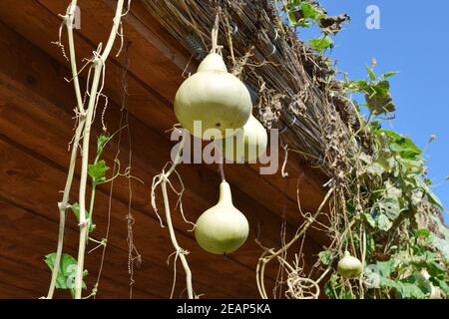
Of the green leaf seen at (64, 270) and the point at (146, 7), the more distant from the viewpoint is the point at (146, 7).
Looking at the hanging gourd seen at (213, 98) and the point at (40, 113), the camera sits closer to the hanging gourd seen at (213, 98).
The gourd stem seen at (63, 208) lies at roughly 2.0 m from the camera.
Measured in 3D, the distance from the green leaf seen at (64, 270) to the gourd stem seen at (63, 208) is 0.3 m.
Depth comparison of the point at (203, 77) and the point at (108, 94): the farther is the point at (108, 94).
